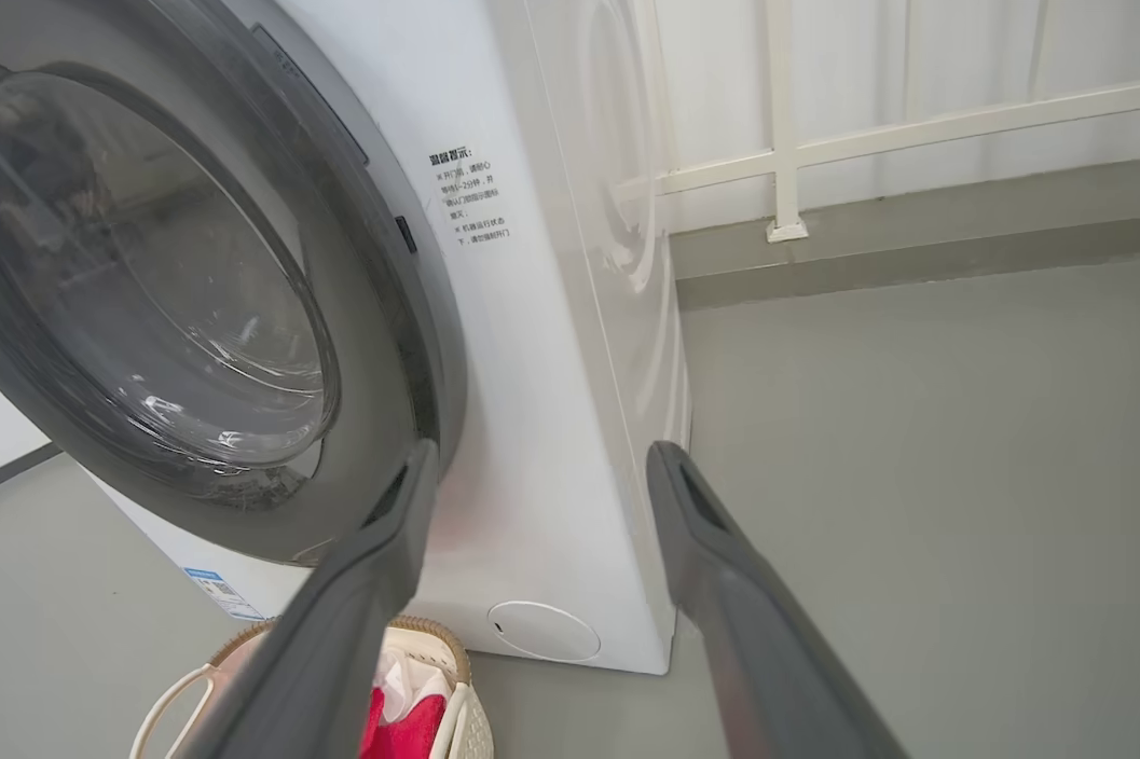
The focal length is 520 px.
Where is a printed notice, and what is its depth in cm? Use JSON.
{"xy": [465, 180], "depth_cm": 27.0}
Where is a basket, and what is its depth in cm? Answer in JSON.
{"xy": [417, 636], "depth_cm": 48.1}
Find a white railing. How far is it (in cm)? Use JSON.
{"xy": [1088, 102], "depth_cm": 83.6}
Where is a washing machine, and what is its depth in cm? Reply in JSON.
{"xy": [263, 212], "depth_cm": 26.9}
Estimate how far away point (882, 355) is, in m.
0.803
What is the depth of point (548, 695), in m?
0.534
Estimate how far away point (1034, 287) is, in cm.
82.0
